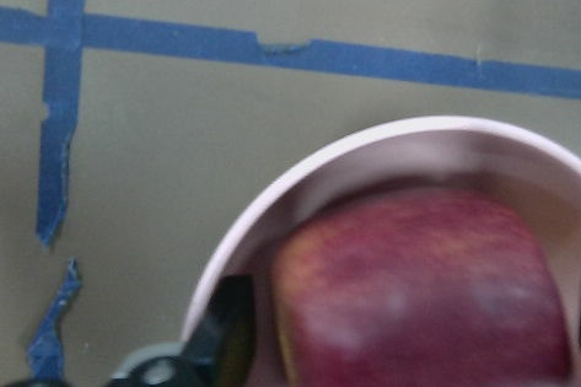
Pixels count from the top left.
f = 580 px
Please find the distance between the apple and the gripper's fingertips. Approximately 2.6 cm
